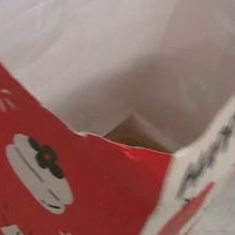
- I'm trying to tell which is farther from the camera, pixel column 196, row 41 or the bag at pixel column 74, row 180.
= pixel column 196, row 41
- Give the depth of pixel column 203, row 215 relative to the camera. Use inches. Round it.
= 18
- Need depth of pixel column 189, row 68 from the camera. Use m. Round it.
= 0.38
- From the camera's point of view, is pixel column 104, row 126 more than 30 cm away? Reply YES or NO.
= YES
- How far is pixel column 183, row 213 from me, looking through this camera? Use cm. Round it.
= 20
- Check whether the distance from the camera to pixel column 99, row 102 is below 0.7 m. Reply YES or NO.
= YES
